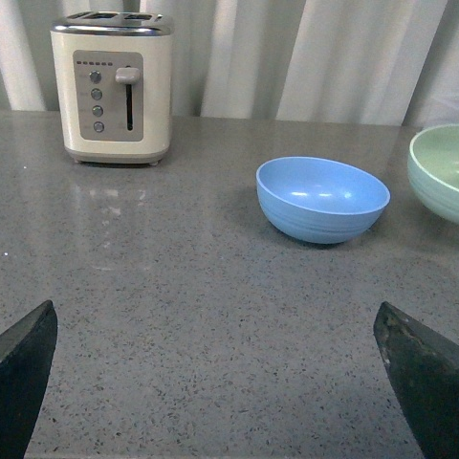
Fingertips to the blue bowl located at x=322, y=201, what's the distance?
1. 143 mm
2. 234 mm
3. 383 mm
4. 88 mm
3. 383 mm

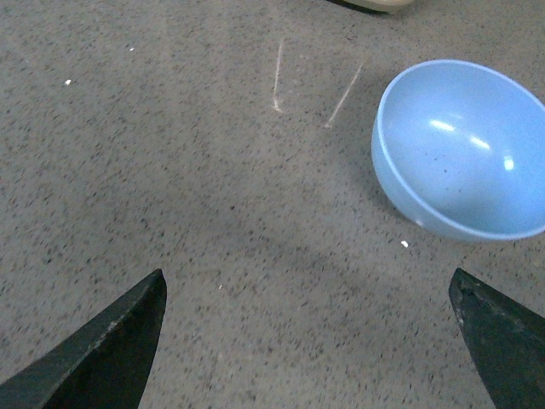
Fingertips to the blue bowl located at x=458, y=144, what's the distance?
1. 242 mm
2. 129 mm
1. 242 mm

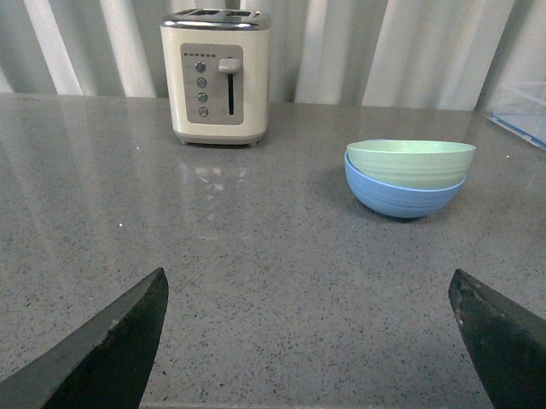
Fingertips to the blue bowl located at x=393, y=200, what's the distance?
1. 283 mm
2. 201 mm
1. 283 mm

